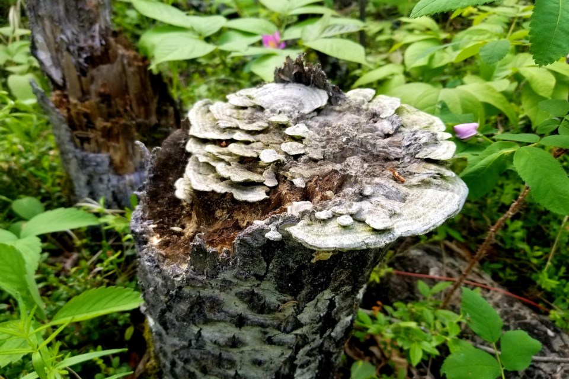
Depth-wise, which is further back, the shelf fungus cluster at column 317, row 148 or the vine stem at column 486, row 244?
vine stem
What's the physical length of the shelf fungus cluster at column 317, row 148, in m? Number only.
0.191
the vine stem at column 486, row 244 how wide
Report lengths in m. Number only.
0.007
